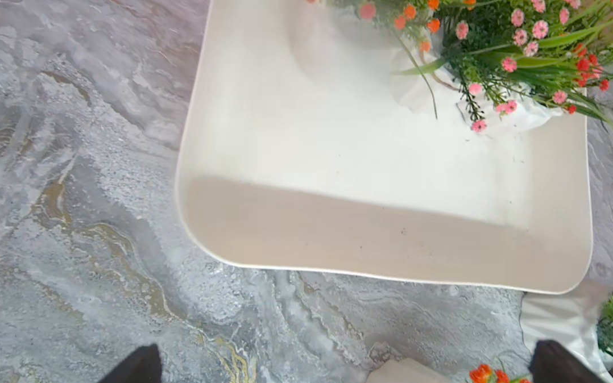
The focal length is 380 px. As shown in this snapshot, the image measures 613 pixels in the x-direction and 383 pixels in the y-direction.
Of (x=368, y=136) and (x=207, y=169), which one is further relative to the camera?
(x=368, y=136)

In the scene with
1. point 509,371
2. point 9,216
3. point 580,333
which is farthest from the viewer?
point 509,371

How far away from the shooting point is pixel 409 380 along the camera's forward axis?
31.2cm

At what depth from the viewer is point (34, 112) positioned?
0.297 metres

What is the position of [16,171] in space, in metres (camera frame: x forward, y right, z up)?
(0.293, -0.200, 0.015)

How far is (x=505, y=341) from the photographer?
1.281 feet

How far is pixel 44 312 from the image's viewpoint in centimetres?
29.2

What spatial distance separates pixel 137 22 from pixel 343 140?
196mm

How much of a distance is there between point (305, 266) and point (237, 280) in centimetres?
8.2

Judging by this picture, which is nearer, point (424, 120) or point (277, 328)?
point (277, 328)

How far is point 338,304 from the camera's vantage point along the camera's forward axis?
34.7 centimetres

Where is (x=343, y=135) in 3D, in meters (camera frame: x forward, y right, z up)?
(0.356, 0.036, 0.050)

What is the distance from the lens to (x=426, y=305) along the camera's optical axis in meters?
0.370

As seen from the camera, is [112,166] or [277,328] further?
[277,328]

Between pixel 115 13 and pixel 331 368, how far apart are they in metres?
0.327

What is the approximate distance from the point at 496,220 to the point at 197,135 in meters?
0.310

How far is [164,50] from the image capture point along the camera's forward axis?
1.060 ft

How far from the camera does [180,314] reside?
314 millimetres

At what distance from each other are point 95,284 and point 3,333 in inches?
2.18

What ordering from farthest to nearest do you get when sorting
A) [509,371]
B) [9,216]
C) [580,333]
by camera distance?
[509,371] > [580,333] > [9,216]

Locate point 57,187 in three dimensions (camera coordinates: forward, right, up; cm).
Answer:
(29.8, -17.6, 0.5)

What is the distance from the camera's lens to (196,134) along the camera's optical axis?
0.320m

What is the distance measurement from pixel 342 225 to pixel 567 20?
0.234m
